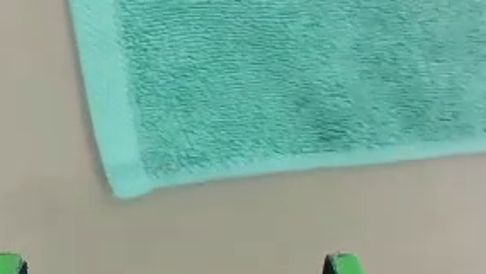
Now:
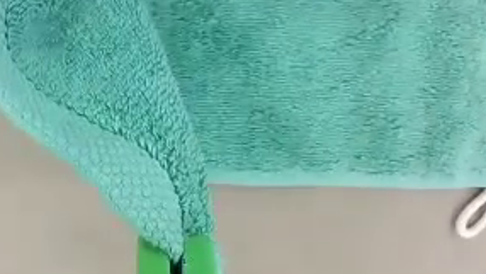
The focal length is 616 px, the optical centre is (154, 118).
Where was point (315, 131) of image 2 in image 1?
out of view
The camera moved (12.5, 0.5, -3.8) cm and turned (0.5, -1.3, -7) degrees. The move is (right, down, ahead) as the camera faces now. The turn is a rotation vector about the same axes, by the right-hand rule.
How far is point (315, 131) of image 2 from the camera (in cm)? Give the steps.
In image 1: out of view, so can't triangulate
Depth by eye ≈ 27.8 cm
